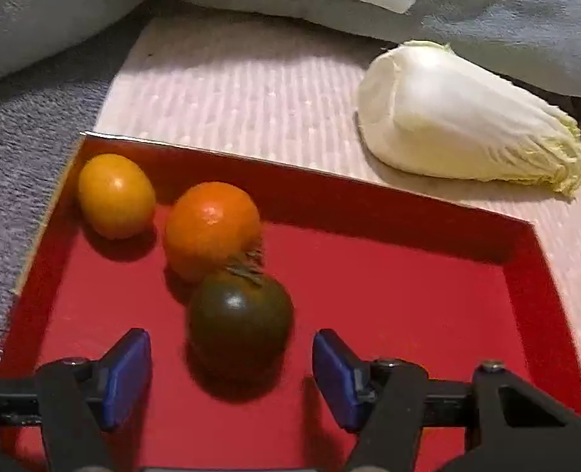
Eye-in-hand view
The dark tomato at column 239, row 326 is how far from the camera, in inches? I'd say 6.0 in.
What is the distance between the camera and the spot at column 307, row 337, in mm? The camera is 195 mm from the spot at column 307, row 337.
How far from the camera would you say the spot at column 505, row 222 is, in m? It's about 0.238 m away.
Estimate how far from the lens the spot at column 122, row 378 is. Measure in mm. 105 mm or so.
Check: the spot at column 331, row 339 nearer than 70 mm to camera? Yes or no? No.
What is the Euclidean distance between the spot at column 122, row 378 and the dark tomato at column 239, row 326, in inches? I get 2.1 in.
